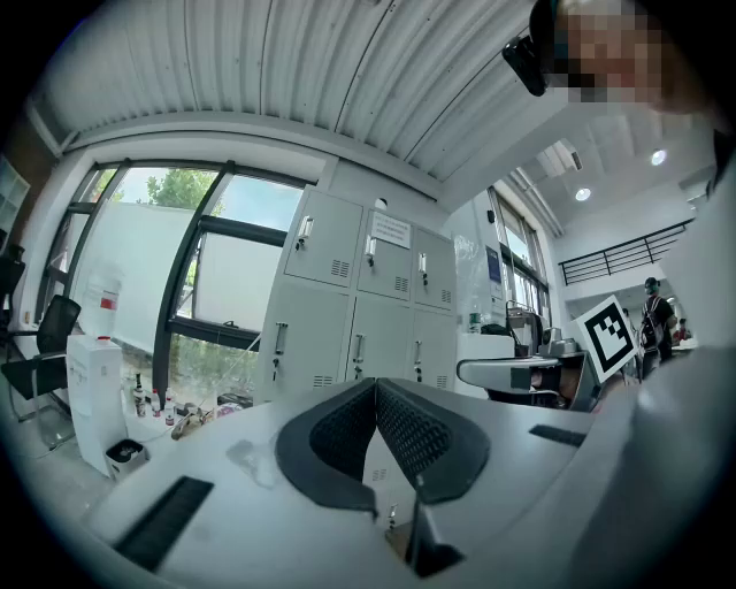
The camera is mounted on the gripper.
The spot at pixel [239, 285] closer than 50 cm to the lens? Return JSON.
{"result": false}
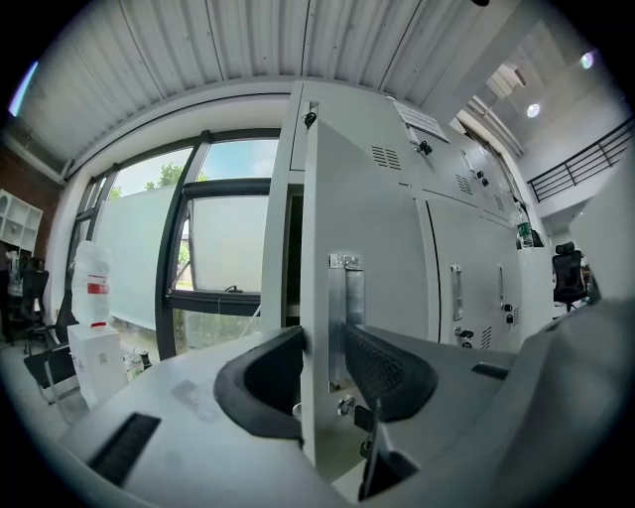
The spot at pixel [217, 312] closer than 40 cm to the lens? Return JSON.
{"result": false}
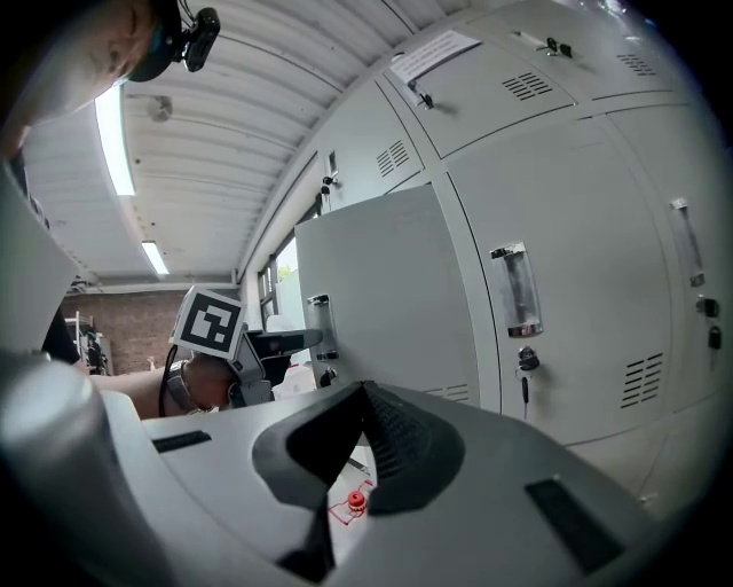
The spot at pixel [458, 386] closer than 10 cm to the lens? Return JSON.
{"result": false}
